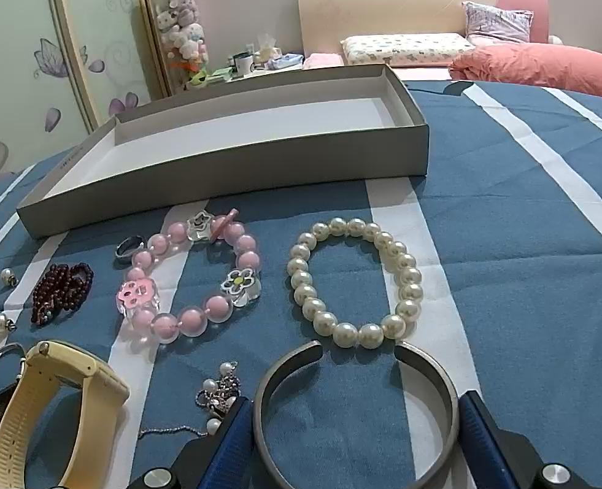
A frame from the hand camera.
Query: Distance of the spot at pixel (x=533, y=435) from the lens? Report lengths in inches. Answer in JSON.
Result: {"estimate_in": 3.8}
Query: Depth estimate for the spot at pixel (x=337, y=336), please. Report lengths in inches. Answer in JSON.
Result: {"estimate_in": 5.4}
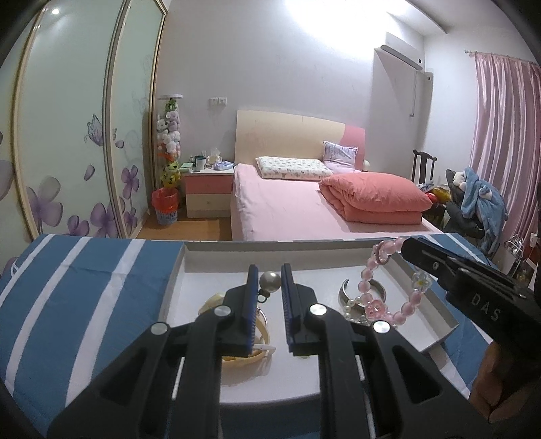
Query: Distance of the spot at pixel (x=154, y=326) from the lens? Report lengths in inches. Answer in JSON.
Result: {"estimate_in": 2.4}
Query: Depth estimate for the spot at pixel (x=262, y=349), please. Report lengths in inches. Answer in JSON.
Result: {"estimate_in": 6.1}
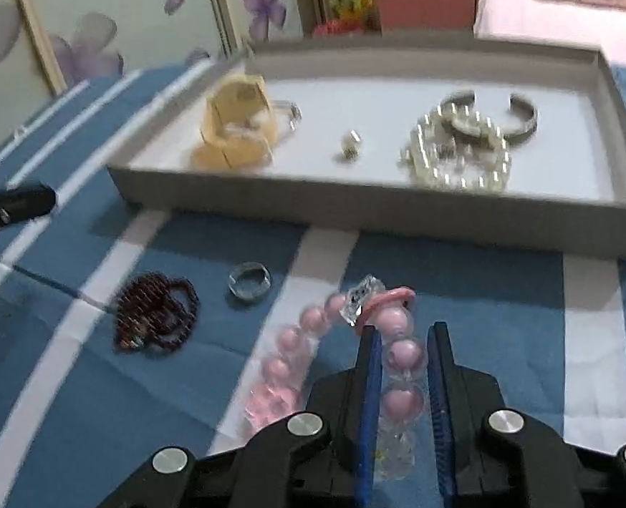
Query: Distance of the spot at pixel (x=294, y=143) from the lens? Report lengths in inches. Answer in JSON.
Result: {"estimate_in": 12.0}
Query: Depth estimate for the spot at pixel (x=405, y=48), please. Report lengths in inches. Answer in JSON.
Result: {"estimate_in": 13.4}
